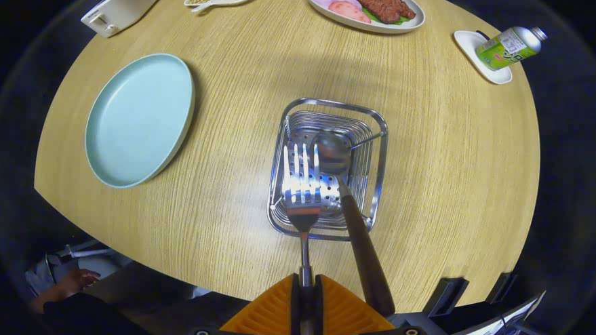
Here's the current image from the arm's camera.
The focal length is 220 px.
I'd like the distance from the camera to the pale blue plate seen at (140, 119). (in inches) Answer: 9.7 in.
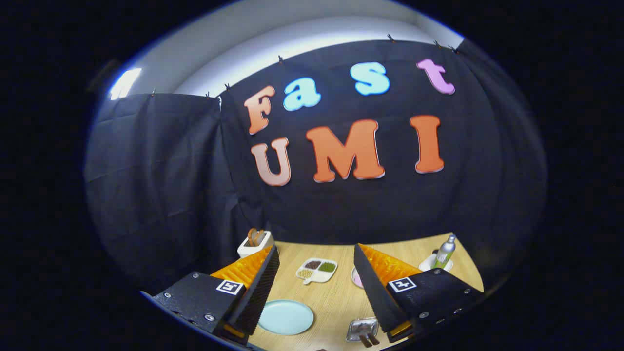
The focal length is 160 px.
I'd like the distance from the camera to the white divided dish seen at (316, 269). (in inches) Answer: 23.1 in.
